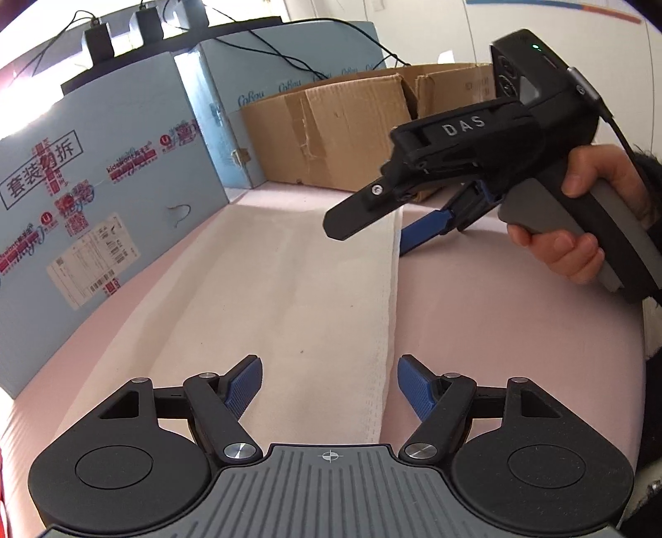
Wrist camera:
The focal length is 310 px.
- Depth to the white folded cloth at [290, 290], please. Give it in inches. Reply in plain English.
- The camera sees the white folded cloth at [290, 290] at a depth of 10.2 inches.
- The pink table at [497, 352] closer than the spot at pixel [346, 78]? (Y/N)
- Y
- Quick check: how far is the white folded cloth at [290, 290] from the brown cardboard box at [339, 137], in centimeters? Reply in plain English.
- The segment joining the white folded cloth at [290, 290] and the brown cardboard box at [339, 137] has a length of 19.5 centimeters.
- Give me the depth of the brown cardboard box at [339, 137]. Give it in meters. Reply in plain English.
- The distance from the camera to the brown cardboard box at [339, 137] is 0.329 meters.
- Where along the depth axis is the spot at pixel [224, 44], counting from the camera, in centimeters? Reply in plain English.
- Relative to the camera, the spot at pixel [224, 44] sits at a depth of 36.4 centimeters.
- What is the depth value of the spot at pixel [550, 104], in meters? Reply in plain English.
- Measured from the camera, the spot at pixel [550, 104] is 0.114 meters away.
